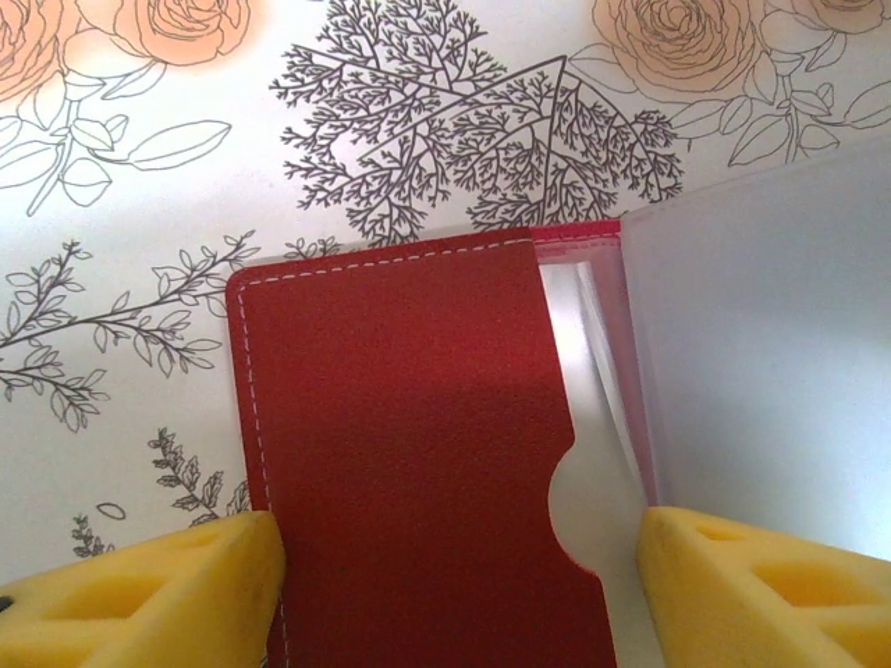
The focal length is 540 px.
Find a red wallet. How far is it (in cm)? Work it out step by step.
Position in the image: (407, 425)
Opposite edges: (250, 484), (568, 447)
Size in the image = sqrt((568 - 250)^2 + (484 - 447)^2) = 320 px
Physical size ≈ 5.8 cm
Distance = focal length * physical size / size in the image = 540 * 5.8 / 320 = 9.8 cm
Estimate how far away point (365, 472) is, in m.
0.098
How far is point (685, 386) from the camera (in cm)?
10.5
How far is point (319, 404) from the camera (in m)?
0.099
